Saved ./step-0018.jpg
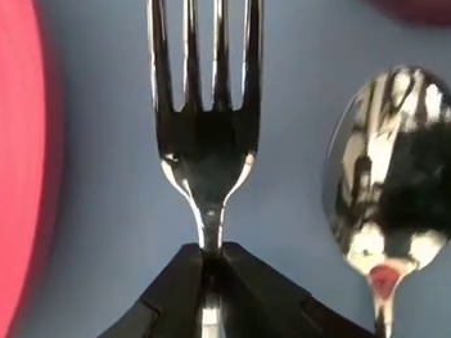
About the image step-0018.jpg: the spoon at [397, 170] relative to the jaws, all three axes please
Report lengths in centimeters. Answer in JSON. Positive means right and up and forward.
{"right_cm": 4.3, "up_cm": 2.5, "forward_cm": 0.1}
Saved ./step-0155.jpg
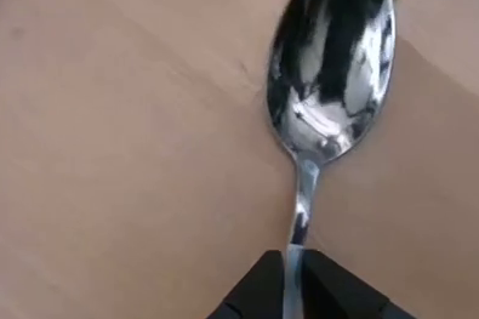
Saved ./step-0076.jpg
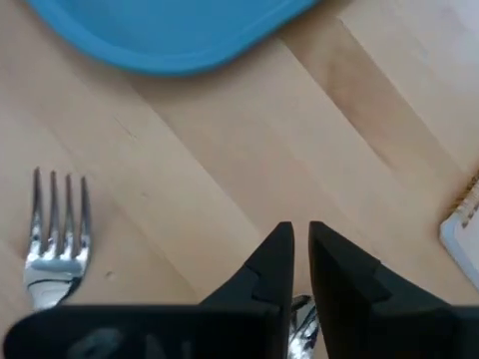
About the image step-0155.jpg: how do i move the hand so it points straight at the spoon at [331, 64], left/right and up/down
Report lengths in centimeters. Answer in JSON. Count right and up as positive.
{"right_cm": 0.9, "up_cm": 5.2}
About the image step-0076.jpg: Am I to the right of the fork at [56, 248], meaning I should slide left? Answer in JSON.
{"value": true}
